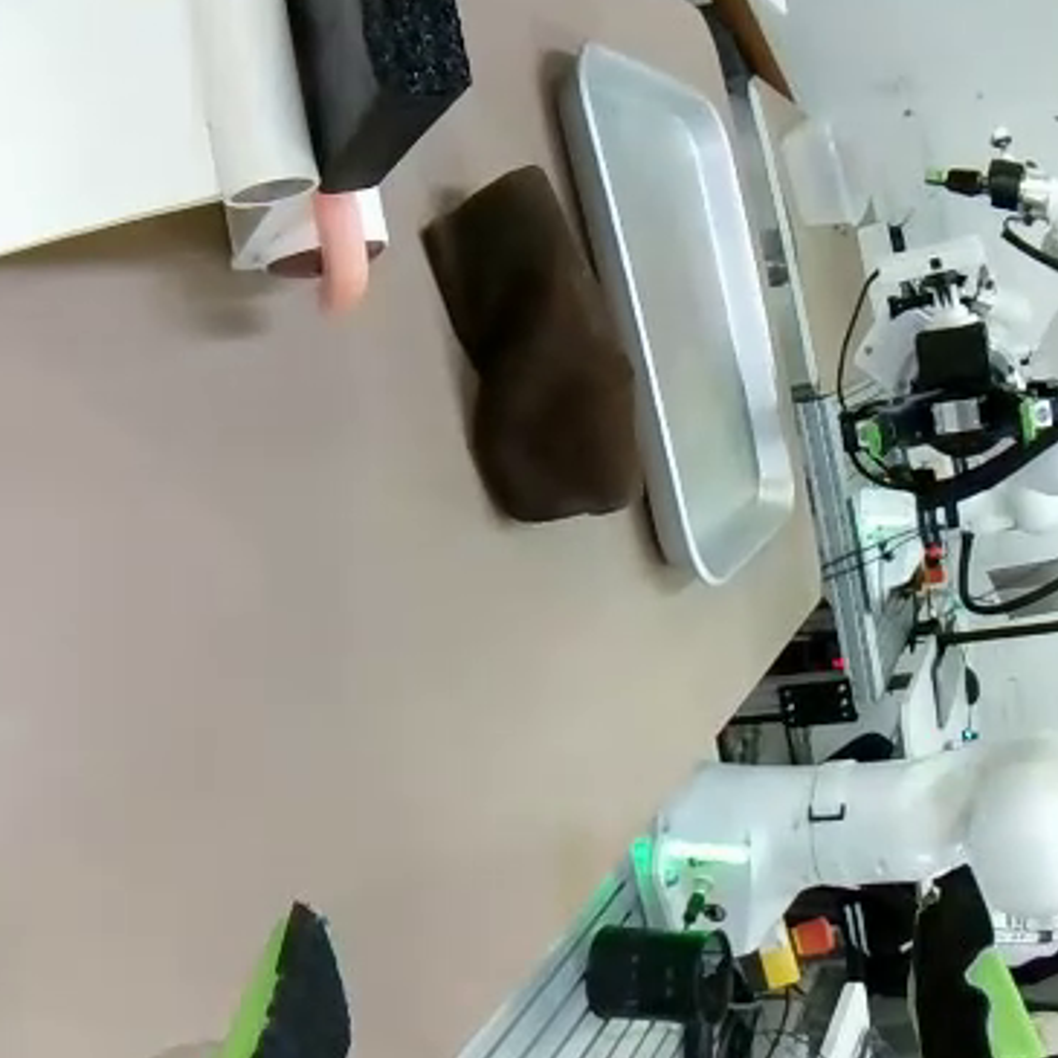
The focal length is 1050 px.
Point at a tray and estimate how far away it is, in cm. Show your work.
Pixel: (673, 305)
Endpoints: (626, 56), (746, 564)
Size in pixels = sqrt((746 - 626)**2 + (564 - 56)**2) = 522 px
Physical size ~ 36.3 cm
Depth = focal length * physical size / size in pixels = 1050 * 36.3 / 522 = 73.0 cm
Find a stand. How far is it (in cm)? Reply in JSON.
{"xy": [53, 73], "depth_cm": 24.3}
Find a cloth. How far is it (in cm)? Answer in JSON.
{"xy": [529, 349], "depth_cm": 46.9}
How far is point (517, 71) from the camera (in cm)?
56.6
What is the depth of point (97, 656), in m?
0.29
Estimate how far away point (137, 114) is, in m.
0.25
